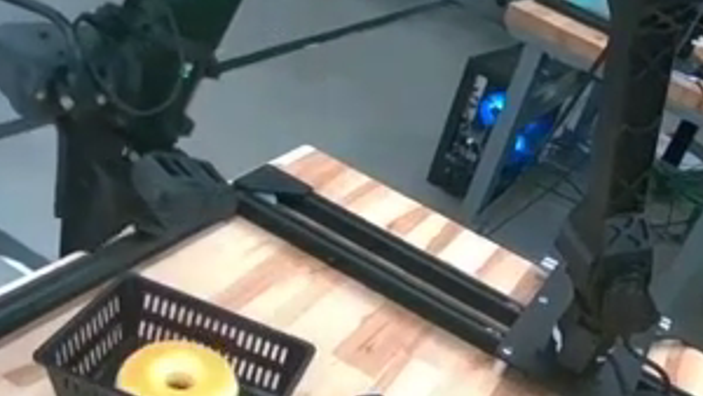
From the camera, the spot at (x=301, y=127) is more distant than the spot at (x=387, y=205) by 222.0 centimeters.
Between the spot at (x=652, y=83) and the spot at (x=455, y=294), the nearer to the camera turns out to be the spot at (x=652, y=83).
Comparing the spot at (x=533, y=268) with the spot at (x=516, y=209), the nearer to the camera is the spot at (x=533, y=268).
